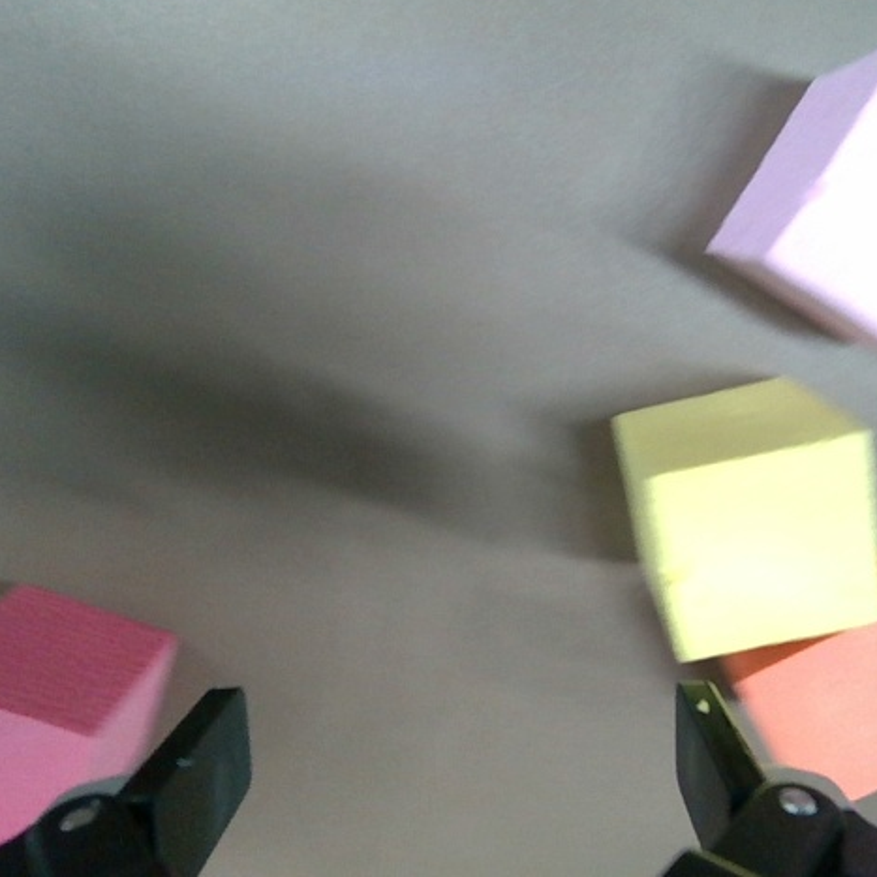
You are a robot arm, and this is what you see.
Prompt: For a grab at the centre of this view, which way should the robot correct to get the yellow cube at (752, 481), left or right?
Response: Right

Prompt: If a horizontal line sweeps down the photo from its top edge, which would it touch first, the orange block at (876, 703) or the yellow cube at (752, 481)?
Response: The yellow cube

